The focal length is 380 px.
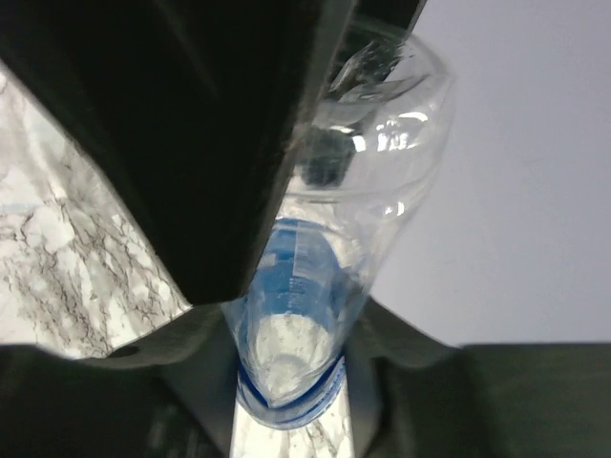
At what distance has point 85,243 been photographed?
0.36 meters

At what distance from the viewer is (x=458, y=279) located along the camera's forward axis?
579 mm

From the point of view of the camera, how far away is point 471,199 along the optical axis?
54.4 centimetres

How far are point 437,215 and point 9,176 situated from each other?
0.53 m

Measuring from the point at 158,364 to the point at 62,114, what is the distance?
41mm

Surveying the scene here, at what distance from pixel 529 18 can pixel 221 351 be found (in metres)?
0.55

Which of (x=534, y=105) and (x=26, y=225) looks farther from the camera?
(x=534, y=105)

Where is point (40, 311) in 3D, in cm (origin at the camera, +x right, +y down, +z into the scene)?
(-23.4, 7.1, 32.4)

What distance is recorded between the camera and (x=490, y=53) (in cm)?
49.2

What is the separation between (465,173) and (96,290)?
1.611 ft

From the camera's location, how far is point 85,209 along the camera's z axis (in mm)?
373

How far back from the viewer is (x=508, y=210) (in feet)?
1.69

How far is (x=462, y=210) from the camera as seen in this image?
1.819ft

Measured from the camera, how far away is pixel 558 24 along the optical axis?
44.1 centimetres

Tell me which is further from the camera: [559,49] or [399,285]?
[399,285]

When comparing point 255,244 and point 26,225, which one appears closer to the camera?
point 255,244

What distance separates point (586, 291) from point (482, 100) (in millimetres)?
284

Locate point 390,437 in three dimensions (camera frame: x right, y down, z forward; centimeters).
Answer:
(1.5, 3.7, 6.6)

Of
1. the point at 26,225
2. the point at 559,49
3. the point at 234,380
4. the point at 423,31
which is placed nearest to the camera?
the point at 234,380

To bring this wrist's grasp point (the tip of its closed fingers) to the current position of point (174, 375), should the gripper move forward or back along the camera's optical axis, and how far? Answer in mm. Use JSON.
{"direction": "back", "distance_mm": 85}

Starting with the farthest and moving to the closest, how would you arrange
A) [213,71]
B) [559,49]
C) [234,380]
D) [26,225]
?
[559,49] → [26,225] → [234,380] → [213,71]

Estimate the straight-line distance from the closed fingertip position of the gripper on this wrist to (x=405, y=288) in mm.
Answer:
526

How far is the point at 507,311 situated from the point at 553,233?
131 mm

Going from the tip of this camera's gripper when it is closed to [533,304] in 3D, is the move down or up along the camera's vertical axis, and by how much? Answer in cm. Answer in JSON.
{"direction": "down", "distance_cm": 8.3}

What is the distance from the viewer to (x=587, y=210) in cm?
45.8

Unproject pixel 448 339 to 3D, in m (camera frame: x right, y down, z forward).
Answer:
(0.229, 0.176, 0.608)

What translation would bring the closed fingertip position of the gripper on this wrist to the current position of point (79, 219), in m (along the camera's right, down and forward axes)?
(-0.220, -0.031, 0.218)
